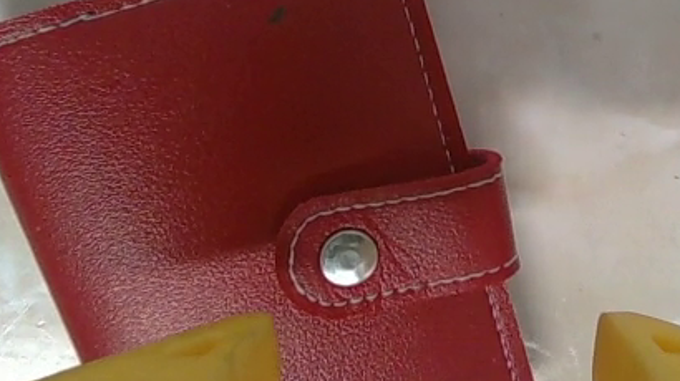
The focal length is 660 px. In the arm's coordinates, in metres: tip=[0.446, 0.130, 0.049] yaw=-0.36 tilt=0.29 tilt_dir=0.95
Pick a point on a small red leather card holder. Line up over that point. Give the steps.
Small red leather card holder: at (218, 141)
Spot straight below the gripper: (428, 289)
Gap right in the image ≈ -0.033 m
Gap up in the image ≈ 0.026 m
Image right, in the arm's axes = (cos(yaw), sin(yaw)) = (cos(-0.36), sin(-0.36)) = (0.936, -0.352)
Image up, in the arm's axes = (-sin(yaw), cos(yaw)) = (0.352, 0.936)
Move = gap right × image right + gap up × image up = -0.033 × (0.936, -0.352) + 0.026 × (0.352, 0.936) = (-0.022, 0.036) m
Goal = tip + move = (0.446, 0.130) + (-0.022, 0.036) = (0.424, 0.166) m
Distance to move = √((-0.022)² + 0.036²) = 0.042 m
Already lined up (within 0.02 m)? 0.042 ≥ 0.02, so no
